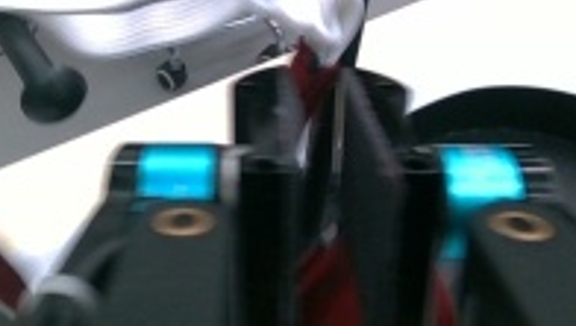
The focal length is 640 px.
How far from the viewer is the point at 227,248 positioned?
0.219ft

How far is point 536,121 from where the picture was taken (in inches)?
12.65

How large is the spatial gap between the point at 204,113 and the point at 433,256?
0.283m

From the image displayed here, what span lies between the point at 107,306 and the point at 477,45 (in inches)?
15.34

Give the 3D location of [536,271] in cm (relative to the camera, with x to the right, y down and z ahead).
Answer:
(2.4, 1.0, 6.5)

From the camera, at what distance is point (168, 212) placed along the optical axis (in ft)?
0.234

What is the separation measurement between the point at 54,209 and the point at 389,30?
0.242 m

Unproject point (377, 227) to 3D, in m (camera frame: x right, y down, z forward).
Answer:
(0.012, 0.008, 0.086)

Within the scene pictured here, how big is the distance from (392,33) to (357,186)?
1.138ft

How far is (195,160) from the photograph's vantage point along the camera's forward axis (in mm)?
83

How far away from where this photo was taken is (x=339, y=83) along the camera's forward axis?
4.19 inches

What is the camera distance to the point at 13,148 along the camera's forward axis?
1.216 meters

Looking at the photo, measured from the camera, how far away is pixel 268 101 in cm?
9.5

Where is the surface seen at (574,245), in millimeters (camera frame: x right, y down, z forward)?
(29, 8, 68)

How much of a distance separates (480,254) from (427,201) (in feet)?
0.042

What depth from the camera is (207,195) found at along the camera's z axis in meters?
0.081

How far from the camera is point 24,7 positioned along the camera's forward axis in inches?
4.02
